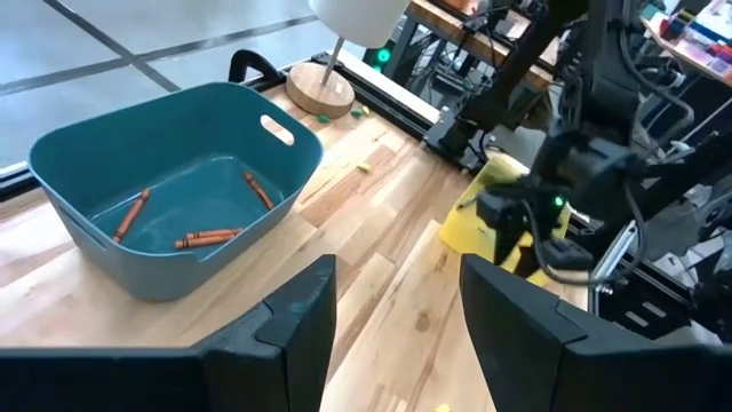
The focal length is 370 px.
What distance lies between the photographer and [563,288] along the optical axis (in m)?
0.661

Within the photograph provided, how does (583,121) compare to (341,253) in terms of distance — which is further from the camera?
(341,253)

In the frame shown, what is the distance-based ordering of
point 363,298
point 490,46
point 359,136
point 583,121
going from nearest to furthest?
point 583,121 → point 363,298 → point 359,136 → point 490,46

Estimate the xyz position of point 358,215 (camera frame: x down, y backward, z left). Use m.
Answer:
(0.011, -0.598, 0.016)

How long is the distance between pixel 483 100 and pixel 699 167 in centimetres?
37.2

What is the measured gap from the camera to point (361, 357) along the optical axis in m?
0.441

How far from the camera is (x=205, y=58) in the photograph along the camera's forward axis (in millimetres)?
2284

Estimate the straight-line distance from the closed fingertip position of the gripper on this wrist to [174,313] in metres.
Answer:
0.370

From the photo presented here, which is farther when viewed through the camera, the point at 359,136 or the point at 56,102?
the point at 56,102

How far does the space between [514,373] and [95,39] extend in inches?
105.11

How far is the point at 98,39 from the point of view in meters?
2.040

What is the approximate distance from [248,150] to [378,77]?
49.8 cm

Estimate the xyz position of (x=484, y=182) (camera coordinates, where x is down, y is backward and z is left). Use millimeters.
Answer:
(-56, -781, -245)

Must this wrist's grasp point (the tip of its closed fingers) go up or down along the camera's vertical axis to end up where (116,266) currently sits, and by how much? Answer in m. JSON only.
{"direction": "down", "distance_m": 0.034}

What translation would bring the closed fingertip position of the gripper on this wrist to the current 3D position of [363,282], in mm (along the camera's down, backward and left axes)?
(82, -405, 17)

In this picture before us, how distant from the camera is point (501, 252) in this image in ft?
1.713

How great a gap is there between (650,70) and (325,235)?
5.176ft

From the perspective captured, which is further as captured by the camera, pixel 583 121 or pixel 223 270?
pixel 223 270

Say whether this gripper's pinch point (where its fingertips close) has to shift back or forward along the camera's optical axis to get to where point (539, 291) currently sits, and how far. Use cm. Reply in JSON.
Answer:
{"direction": "back", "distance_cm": 3.0}

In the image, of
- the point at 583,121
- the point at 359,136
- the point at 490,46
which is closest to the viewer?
the point at 583,121

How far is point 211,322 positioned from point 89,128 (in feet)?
0.784

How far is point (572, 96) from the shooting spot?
42.6 centimetres

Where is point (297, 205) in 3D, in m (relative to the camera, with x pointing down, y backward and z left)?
(-0.006, -0.563, 0.107)

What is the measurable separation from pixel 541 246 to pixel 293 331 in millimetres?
432

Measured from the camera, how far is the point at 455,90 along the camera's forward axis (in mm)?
2636

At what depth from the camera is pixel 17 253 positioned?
373 millimetres

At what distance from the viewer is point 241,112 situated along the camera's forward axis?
0.527 metres
